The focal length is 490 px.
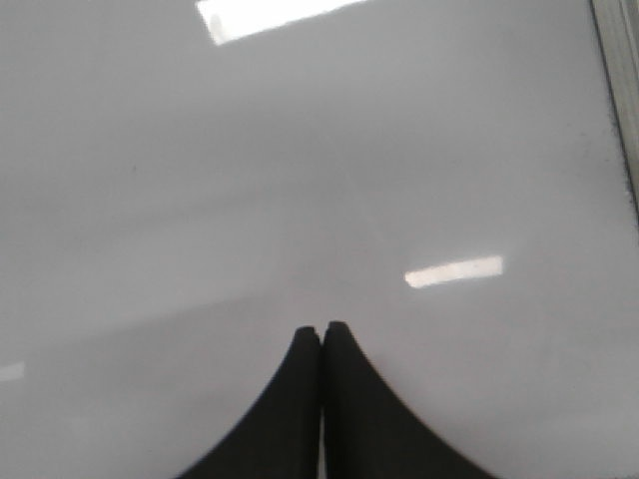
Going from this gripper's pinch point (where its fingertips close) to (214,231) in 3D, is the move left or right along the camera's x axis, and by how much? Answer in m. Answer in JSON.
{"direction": "left", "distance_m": 0.038}

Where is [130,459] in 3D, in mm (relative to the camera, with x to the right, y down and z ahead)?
(-67, 80, 171)

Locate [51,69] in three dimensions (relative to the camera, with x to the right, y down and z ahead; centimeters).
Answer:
(-9.2, -5.4, 16.6)

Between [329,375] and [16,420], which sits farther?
[16,420]

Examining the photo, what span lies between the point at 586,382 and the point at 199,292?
0.418 ft

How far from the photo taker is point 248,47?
16.1 cm

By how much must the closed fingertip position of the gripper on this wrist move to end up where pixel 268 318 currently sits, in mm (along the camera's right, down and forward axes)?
(-19, -1, 49)

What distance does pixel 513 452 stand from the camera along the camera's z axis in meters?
0.155

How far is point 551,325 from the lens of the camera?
0.154m

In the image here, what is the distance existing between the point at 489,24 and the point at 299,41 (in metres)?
0.060

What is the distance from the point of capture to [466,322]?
0.158 meters

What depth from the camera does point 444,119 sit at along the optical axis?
0.158m

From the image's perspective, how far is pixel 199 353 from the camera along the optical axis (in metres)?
0.168

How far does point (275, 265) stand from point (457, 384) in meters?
0.071

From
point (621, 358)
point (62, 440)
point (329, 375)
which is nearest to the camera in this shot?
point (329, 375)

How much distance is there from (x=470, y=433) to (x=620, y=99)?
0.114 m

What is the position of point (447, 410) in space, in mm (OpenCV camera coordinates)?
(40, 58, 158)

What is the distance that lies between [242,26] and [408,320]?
0.111 metres

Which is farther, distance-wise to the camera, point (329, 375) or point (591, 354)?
point (591, 354)

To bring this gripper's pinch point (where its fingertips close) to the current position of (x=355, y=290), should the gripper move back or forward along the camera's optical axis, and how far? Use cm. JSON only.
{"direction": "forward", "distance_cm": 4.5}

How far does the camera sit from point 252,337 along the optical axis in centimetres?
16.6

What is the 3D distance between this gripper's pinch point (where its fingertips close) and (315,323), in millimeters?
47

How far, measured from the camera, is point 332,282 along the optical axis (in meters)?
0.163

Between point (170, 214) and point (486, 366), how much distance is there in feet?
0.382

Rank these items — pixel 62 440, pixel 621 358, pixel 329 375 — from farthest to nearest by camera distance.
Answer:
pixel 62 440 > pixel 621 358 > pixel 329 375

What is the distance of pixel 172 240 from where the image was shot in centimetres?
16.9
